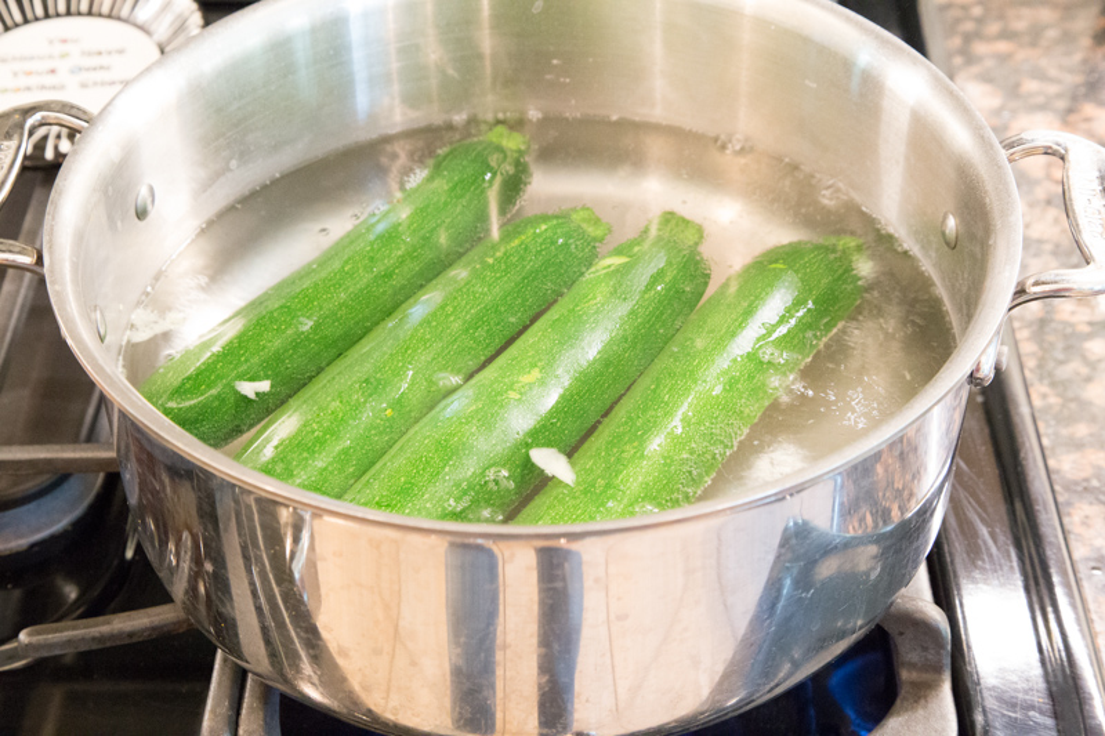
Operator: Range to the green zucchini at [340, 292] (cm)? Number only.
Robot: 56.7
